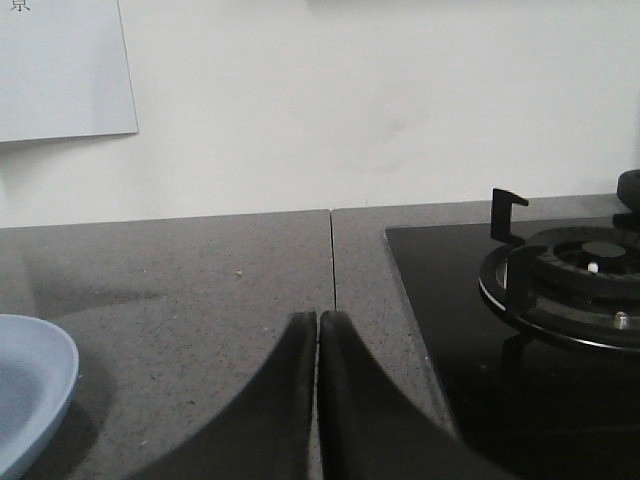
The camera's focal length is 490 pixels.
Q: Depth check: is the black gas hob at (560, 271) in front of the spot at (321, 293) from the camera's point of view? (Y/N)
A: Y
Q: camera distance: the spot at (467, 455) less than the spot at (583, 21)? (Y/N)
A: Y
Q: What is the distance between the camera and the spot at (296, 114)?
A: Around 62.6 cm
Q: 100 cm — is the spot at (527, 109) closer than that to the camera? (Y/N)
A: Y
Q: What is the distance between the camera and the spot at (422, 147)?
A: Around 64.2 cm
Q: Range to the spot at (311, 433)?
A: Around 9.8 cm
